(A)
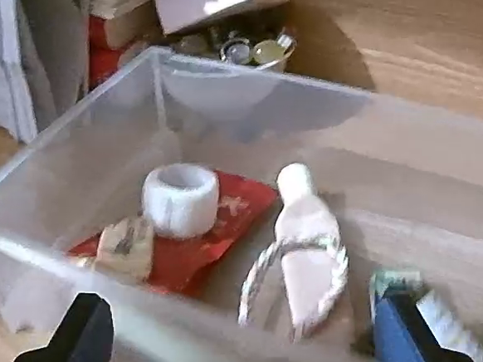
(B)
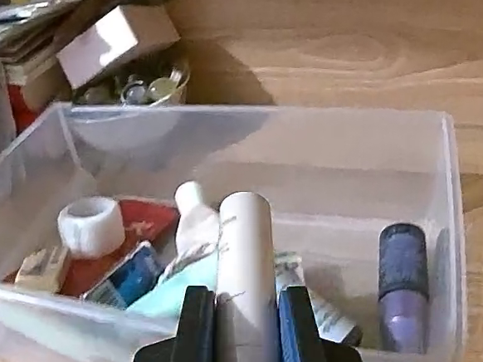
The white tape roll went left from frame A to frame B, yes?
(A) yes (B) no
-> (A)
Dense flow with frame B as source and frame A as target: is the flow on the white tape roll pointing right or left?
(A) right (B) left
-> (A)
